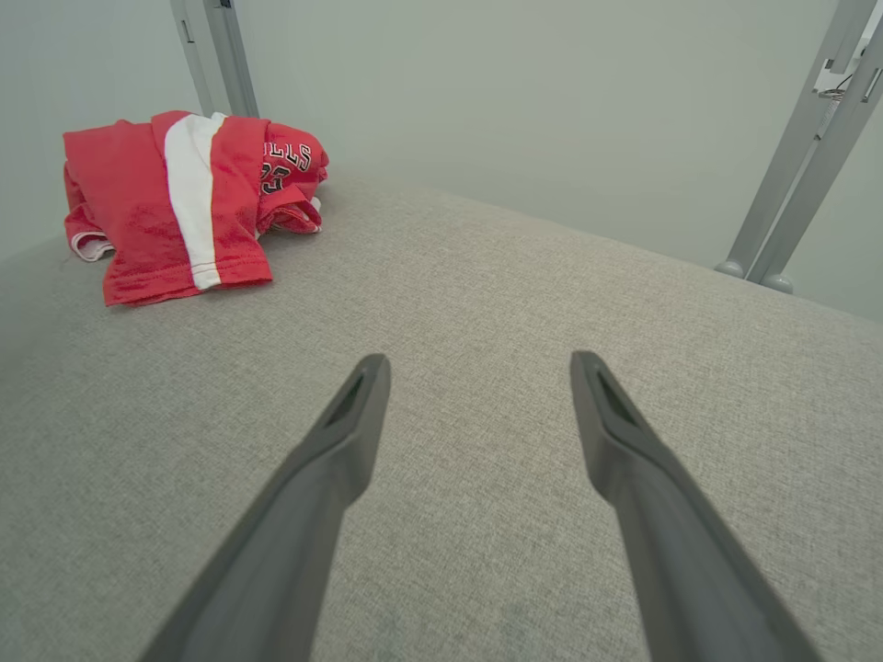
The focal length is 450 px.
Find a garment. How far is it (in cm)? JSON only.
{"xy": [182, 187], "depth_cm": 31.7}
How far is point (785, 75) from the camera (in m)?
0.513
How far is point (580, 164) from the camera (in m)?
0.693
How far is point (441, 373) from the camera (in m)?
0.273
